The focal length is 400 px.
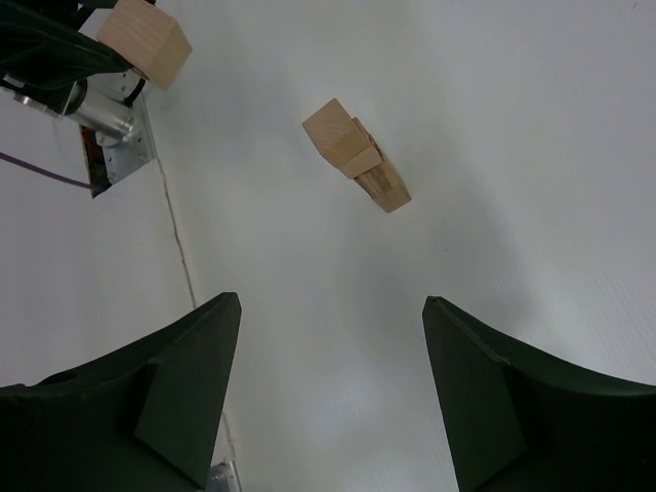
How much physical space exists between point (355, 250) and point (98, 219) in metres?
0.403

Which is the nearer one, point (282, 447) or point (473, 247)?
point (473, 247)

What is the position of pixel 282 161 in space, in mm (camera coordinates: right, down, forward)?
(-65, -109, 492)

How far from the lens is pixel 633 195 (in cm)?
35.1

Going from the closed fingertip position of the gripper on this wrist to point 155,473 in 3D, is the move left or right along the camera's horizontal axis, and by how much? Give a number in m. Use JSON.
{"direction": "left", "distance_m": 0.035}

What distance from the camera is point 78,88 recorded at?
1.689 feet

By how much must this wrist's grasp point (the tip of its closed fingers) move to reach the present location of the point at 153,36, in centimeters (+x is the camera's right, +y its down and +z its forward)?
(-9.0, -13.1, 5.4)

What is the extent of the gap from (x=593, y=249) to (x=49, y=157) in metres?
0.776

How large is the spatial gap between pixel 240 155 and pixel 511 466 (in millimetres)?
494

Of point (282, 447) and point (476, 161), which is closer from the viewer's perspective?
point (476, 161)

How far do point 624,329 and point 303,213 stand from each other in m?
0.331

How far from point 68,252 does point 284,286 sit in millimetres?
376

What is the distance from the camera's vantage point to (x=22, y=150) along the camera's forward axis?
2.246 ft

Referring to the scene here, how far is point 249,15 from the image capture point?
1.787 feet

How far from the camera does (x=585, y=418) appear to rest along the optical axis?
0.054 meters

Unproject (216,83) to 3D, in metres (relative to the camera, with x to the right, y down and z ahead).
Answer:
(-0.163, -0.229, 0.549)

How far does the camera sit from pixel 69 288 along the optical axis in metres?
0.594

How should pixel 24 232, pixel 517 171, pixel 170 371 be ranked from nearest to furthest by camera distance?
pixel 170 371 → pixel 517 171 → pixel 24 232

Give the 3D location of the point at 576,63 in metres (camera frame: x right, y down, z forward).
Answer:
(0.233, -0.182, 0.385)

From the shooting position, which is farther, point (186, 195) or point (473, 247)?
point (186, 195)

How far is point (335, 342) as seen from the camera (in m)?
0.433

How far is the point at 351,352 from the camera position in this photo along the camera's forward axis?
426 millimetres

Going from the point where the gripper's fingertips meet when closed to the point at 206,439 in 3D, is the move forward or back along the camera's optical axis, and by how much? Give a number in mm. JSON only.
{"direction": "back", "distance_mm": 33}

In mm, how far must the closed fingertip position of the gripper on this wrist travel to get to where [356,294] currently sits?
286

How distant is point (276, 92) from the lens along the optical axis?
51.0 cm

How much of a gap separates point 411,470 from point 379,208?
265mm

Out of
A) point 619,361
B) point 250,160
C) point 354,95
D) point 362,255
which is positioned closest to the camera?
point 619,361
